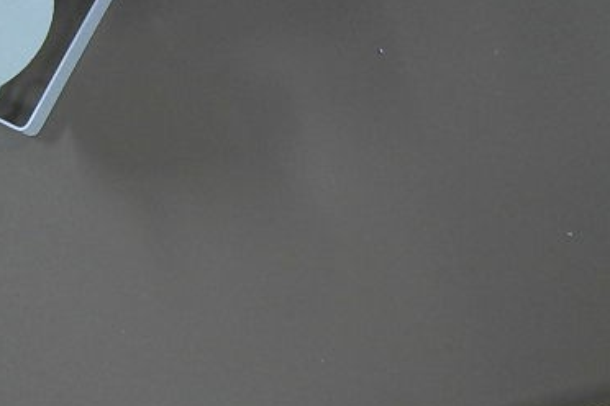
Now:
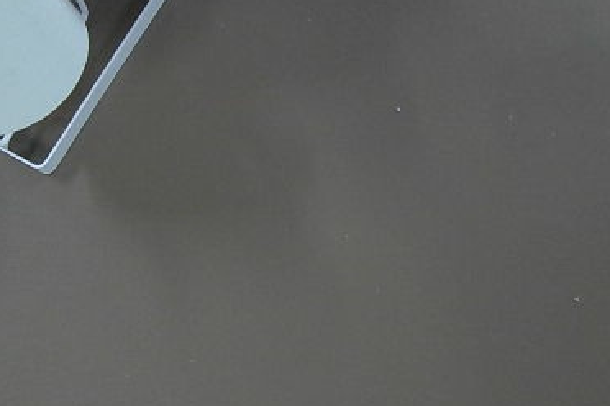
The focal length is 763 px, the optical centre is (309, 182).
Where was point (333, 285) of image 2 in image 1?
[323, 232]
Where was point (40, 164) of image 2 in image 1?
[23, 126]
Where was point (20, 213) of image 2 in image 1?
[8, 176]
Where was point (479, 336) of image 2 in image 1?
[472, 275]
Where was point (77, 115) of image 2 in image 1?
[57, 74]
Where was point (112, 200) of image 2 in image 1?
[98, 158]
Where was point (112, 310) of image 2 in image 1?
[104, 267]
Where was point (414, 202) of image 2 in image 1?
[401, 144]
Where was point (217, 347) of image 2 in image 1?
[210, 299]
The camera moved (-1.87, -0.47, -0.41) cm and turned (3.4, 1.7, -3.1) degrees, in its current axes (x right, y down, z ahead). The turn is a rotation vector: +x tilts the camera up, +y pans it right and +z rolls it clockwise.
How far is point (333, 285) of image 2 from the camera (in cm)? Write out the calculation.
Same point in image 1: (323, 232)
Lens distortion: small
Without the rotation = (323, 232) rotated by (-3.4, -1.7, 3.1) degrees = (296, 278)
Parallax in x = 296 - 333 = -37 px
Pixels from centre = 296 - 309 = -13 px
Depth = (focal length × move right - pixels from centre × move ahead) / parallax = (763 × (-1.87) - (-13) × (-0.41)) / (-37) = (-1426.81 - 5.33) / (-37) = -1432.14 / (-37) = 38.7 cm
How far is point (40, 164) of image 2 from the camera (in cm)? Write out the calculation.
Same point in image 1: (23, 126)
Lens distortion: small
Without the rotation = (23, 126) rotated by (-3.4, -1.7, 3.1) degrees = (0, 155)
Parallax in x = 0 - 40 = -40 px
Pixels from centre = 0 - 309 = -309 px
Depth = (focal length × move right - pixels from centre × move ahead) / parallax = (763 × (-1.87) - (-309) × (-0.41)) / (-40) = (-1426.81 - 126.69) / (-40) = -1553.5 / (-40) = 38.8 cm
